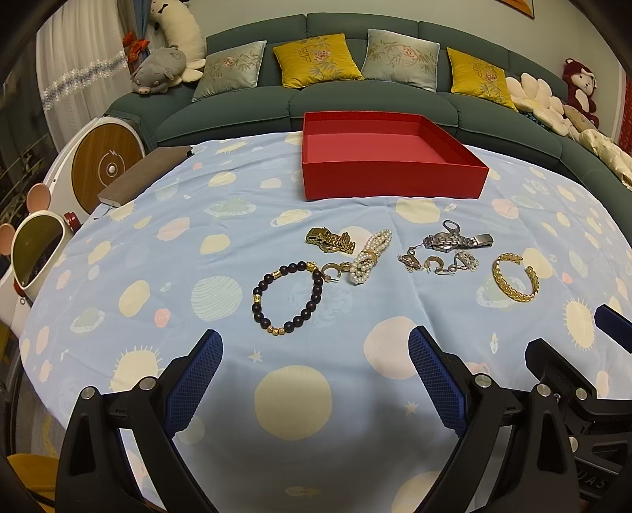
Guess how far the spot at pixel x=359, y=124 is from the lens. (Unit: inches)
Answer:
16.2 inches
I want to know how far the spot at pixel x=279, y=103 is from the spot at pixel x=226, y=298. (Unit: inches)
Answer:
37.0 inches
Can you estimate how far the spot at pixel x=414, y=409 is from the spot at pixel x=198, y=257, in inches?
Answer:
9.2 inches
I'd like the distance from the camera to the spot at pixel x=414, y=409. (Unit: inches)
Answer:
5.1 inches
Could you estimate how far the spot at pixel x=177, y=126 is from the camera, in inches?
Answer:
34.6 inches
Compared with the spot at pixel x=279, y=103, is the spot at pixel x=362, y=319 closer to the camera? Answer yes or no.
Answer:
yes
